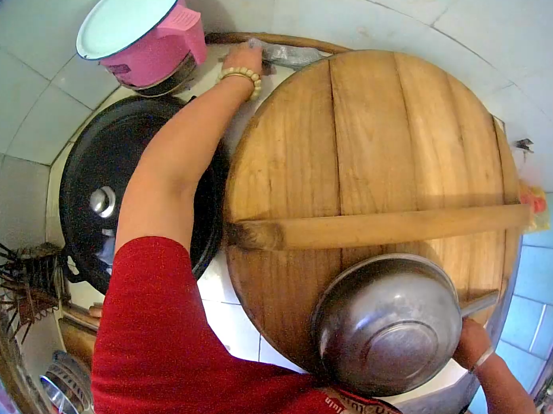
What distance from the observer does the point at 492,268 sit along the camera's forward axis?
13.32 inches

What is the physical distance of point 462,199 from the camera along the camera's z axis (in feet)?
1.094

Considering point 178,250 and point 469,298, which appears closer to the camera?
point 178,250

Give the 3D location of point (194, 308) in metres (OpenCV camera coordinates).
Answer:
(-0.083, 0.098, 0.214)

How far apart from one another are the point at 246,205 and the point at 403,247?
23.9cm

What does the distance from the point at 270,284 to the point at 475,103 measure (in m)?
0.528

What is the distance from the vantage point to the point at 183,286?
209 millimetres

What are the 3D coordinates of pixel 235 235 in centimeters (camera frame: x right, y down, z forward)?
(-5.3, 3.7, 31.1)

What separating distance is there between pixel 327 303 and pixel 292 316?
5.6 cm

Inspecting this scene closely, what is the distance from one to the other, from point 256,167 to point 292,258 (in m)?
0.127

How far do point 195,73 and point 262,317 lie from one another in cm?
47.1

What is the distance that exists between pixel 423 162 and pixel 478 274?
258 mm

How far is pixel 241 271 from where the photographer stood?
1.025 feet

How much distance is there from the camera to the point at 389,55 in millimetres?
329

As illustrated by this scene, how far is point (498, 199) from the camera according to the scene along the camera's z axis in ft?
1.115

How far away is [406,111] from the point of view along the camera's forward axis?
32.9 cm

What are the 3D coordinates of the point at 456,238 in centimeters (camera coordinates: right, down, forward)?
(30.1, 5.4, 32.5)

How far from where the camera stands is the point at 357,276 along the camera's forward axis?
287 millimetres

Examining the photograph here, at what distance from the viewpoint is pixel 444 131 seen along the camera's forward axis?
0.333 meters
